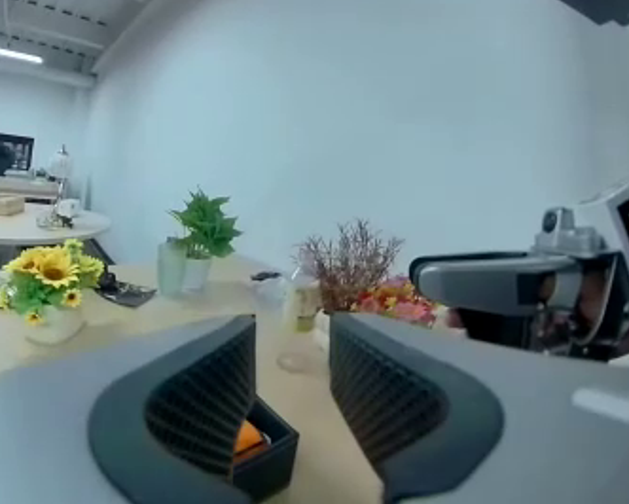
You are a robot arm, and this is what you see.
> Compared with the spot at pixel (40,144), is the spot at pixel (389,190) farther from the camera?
no
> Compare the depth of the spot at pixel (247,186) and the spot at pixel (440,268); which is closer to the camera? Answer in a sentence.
Pretty sure it's the spot at pixel (440,268).
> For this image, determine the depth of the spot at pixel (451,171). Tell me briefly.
Depth: 0.77 meters.
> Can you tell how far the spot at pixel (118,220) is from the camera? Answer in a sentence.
I'd estimate 2.53 meters.
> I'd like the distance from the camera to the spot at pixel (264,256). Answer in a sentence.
I'd say 1.27 meters.
